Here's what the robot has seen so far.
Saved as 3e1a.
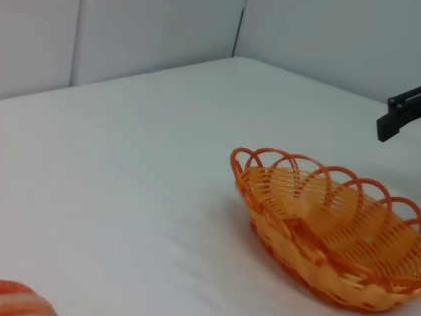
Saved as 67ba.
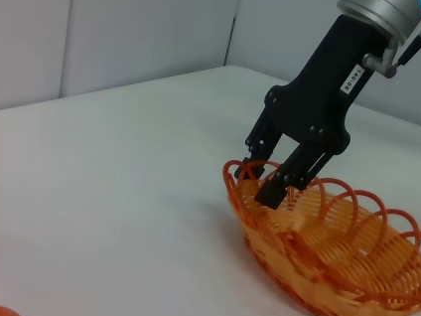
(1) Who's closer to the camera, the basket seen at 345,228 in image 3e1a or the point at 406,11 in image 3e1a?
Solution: The basket seen at 345,228 in image 3e1a
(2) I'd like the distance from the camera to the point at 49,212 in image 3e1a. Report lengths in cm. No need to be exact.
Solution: Roughly 41 centimeters
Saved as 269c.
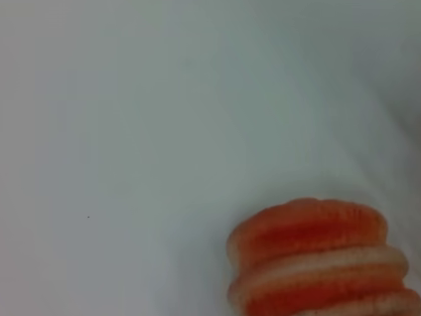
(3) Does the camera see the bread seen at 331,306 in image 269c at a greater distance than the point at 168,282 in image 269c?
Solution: Nope
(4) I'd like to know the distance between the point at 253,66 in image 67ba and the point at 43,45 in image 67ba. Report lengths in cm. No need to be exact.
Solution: Roughly 43 centimeters
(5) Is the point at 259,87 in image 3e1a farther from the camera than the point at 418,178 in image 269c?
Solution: Yep
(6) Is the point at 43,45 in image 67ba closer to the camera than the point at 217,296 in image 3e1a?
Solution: Nope
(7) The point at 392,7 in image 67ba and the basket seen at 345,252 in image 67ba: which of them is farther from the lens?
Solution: The basket seen at 345,252 in image 67ba
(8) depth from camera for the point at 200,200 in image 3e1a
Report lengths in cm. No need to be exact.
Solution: Roughly 48 centimeters
